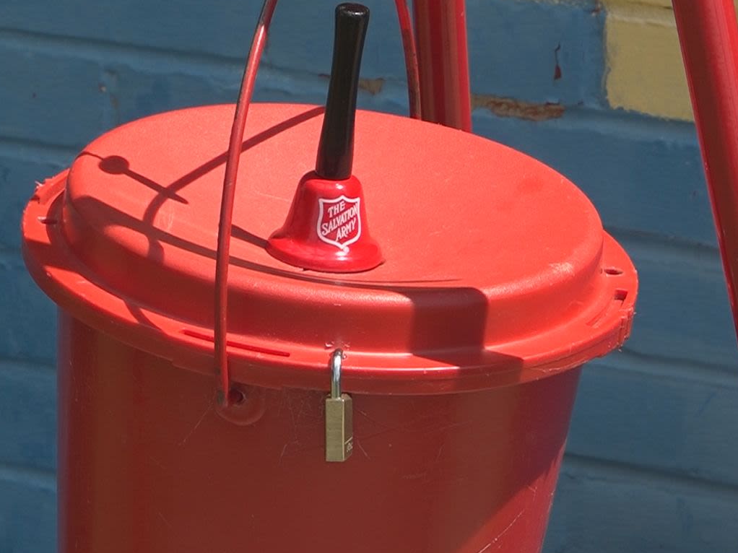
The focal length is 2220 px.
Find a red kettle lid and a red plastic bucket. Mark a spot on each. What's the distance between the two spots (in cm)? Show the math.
Red kettle lid: pixel (397, 316), depth ≈ 97.1 cm
Red plastic bucket: pixel (405, 375), depth ≈ 96.0 cm
Difference in the image plane ≈ 2.5 cm
Depth difference = 97.1 - 96.0 = 1.1 cm
Distance = √(difference in the image plane² + depth difference²) = √(2.5² + 1.1²) = 2.7 cm
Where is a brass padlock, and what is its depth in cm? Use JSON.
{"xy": [339, 414], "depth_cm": 96.0}
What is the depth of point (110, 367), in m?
1.028
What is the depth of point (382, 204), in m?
1.135
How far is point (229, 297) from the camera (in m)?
0.978
